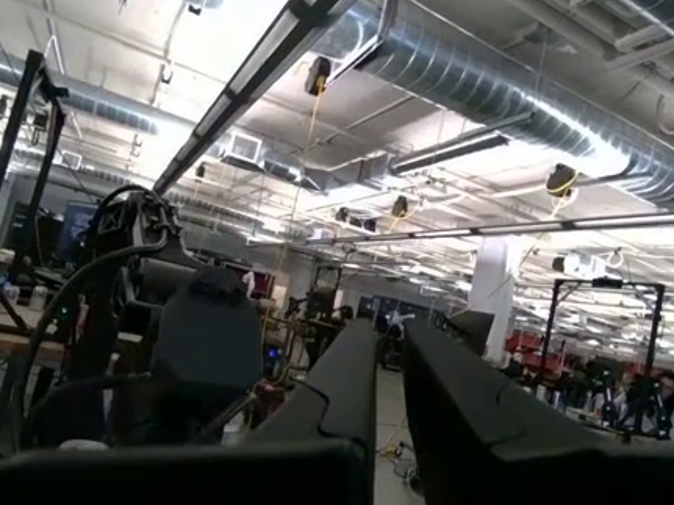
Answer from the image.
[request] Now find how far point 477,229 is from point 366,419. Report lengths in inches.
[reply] Roughly 209.7 inches in a straight line.
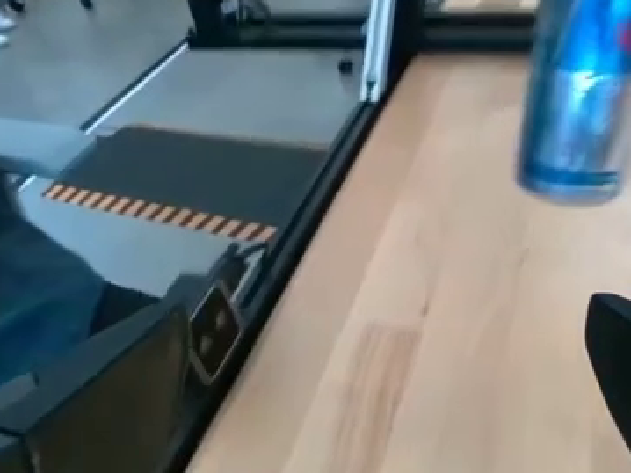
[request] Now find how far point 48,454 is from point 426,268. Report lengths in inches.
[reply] Roughly 12.9 inches in a straight line.
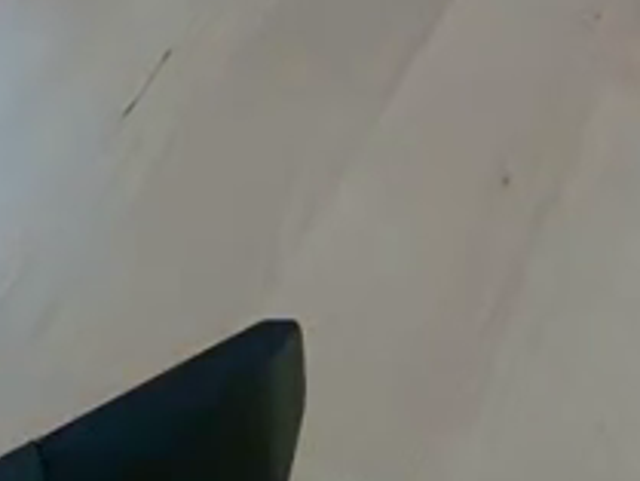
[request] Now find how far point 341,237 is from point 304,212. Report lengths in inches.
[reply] Roughly 0.5 inches in a straight line.
